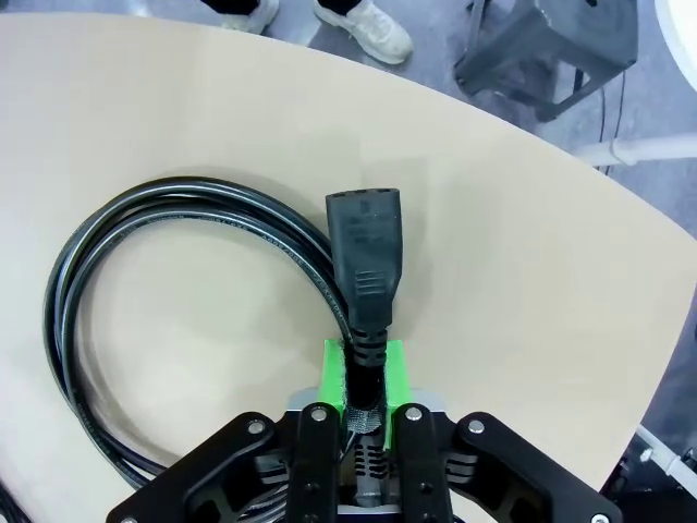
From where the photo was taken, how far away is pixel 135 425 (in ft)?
0.54

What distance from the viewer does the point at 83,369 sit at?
0.520 ft

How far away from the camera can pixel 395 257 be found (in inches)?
4.93

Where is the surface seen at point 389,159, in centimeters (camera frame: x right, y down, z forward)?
(1.5, -4.3, 14.8)

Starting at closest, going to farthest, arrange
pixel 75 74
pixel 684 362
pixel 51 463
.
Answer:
1. pixel 75 74
2. pixel 51 463
3. pixel 684 362

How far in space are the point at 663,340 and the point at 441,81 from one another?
935 millimetres

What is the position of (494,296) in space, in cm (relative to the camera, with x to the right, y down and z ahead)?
(6.0, 1.1, 15.8)

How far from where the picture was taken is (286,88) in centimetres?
14.2

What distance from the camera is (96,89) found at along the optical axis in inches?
5.42

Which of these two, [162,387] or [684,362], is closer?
[162,387]

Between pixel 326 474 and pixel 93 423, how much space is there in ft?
0.48

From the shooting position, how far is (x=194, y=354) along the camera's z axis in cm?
15.8

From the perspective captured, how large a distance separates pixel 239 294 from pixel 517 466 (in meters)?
0.12

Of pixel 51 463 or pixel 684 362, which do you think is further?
pixel 684 362

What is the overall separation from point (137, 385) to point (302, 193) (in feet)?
0.38

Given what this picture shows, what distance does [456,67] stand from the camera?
3.002ft

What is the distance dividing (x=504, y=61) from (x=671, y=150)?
1.439 feet

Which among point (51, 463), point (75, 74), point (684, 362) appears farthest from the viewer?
point (684, 362)

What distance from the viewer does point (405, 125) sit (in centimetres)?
14.6

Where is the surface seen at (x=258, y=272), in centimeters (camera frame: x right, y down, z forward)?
(-3.7, 0.1, 15.4)

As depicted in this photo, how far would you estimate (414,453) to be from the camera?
3.69 inches

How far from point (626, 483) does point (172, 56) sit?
1725 millimetres

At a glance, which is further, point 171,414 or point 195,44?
point 171,414
